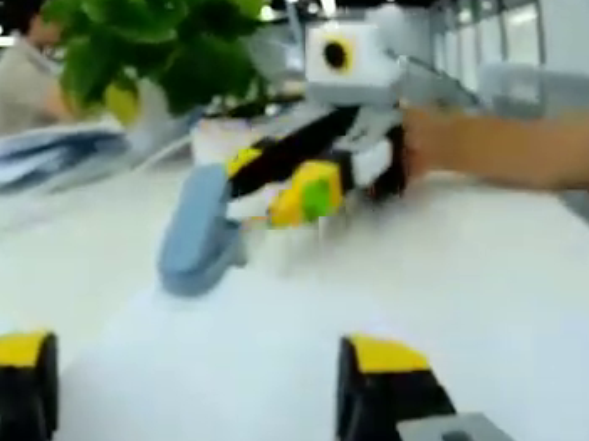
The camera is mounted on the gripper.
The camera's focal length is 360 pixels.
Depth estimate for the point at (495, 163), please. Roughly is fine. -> Roughly 29 cm.
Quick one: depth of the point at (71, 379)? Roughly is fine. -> Roughly 11 cm.
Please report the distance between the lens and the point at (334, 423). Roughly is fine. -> Roughly 10 cm.
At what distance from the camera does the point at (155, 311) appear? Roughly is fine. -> Roughly 16 cm.
